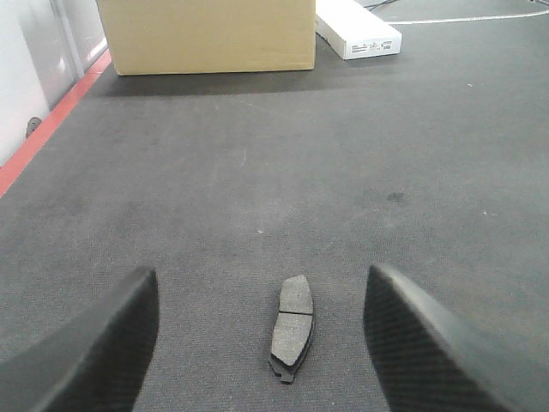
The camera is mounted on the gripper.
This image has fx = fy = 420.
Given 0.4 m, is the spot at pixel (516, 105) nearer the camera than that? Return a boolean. False
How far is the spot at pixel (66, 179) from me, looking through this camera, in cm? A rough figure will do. Somewhere near 63 cm.
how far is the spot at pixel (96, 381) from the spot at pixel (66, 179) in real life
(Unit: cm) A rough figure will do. It's about 62 cm.
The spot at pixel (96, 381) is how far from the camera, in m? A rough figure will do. Roughly 0.08 m.
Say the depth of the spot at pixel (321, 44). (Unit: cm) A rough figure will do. Around 109 cm.
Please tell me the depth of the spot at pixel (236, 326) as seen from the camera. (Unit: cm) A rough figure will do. 41 cm or so.
